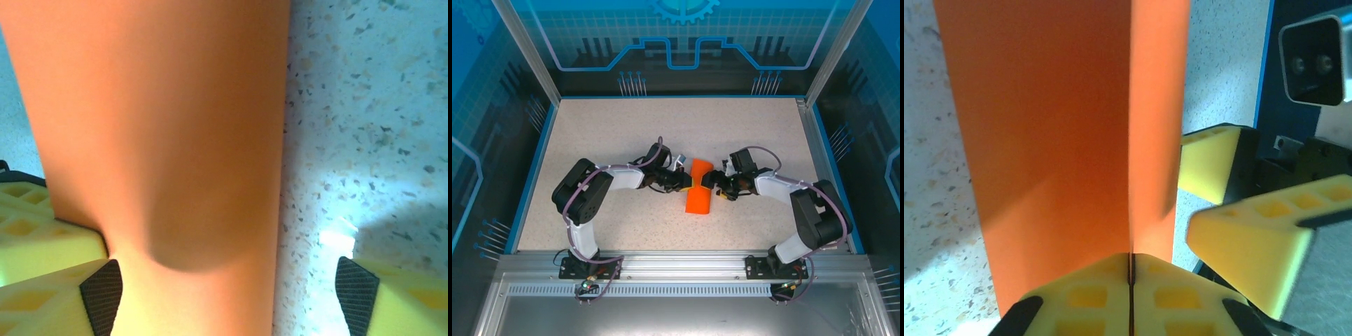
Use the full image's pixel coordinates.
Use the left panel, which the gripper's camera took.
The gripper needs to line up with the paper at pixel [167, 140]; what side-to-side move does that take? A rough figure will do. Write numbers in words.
Left by two centimetres
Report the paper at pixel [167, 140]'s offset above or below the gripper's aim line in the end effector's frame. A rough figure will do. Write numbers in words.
Up by four centimetres
